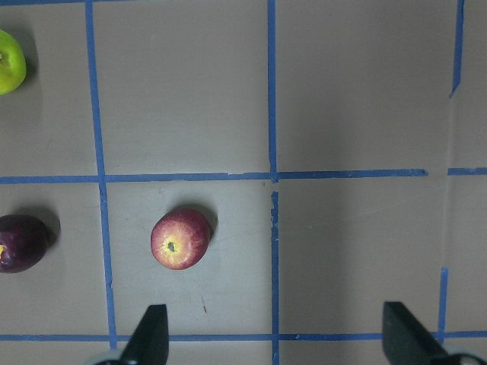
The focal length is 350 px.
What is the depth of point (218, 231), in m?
0.500
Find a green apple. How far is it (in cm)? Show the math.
Pixel: (12, 60)
Edges: (13, 38), (13, 90)
Size in pixels = 90 − 38 = 52 px
Physical size ≈ 6.3 cm
Depth = focal length × physical size / size in pixels = 350 × 6.3 / 52 = 42.4 cm
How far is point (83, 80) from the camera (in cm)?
47.5
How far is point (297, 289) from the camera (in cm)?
50.8
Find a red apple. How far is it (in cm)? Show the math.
Pixel: (181, 235)
Edges: (158, 261), (203, 216)
Size in pixels = √((203 − 158)² + (261 − 216)²) = 64 px
Physical size ≈ 8.0 cm
Depth = focal length × physical size / size in pixels = 350 × 8.0 / 64 = 43.8 cm
